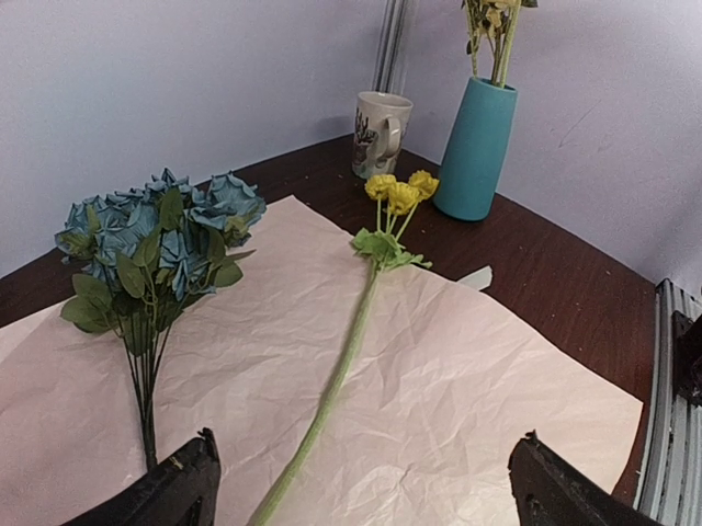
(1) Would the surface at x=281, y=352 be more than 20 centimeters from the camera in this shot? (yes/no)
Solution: yes
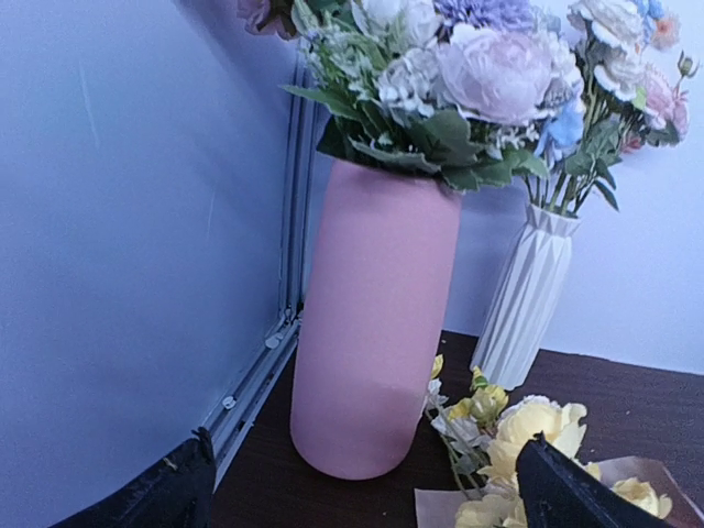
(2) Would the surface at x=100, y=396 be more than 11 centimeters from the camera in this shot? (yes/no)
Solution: yes
